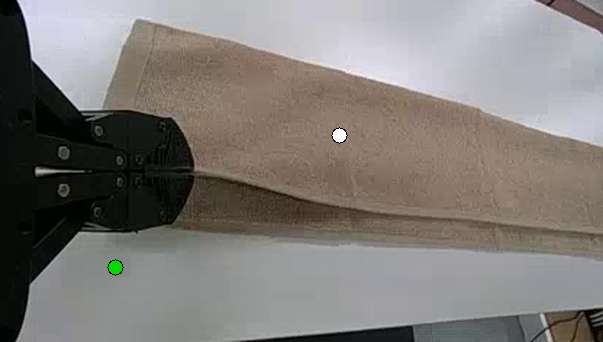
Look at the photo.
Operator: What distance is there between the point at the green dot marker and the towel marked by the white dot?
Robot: approximately 21.5cm
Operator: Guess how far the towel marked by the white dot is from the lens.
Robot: approximately 30.9cm
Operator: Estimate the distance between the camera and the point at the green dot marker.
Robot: approximately 19.6cm
